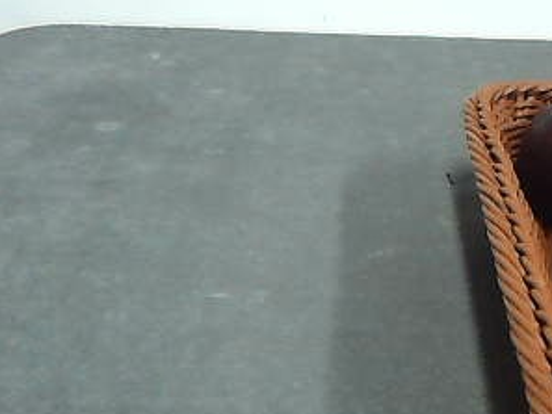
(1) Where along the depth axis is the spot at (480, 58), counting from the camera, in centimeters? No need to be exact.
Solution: 66cm
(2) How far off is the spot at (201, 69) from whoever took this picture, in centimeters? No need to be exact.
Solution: 64cm
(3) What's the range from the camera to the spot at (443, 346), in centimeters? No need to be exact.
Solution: 33cm
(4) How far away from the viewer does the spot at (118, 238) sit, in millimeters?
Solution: 418mm
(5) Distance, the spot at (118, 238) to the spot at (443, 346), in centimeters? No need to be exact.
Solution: 17cm
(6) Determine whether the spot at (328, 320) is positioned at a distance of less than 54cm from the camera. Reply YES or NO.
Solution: YES
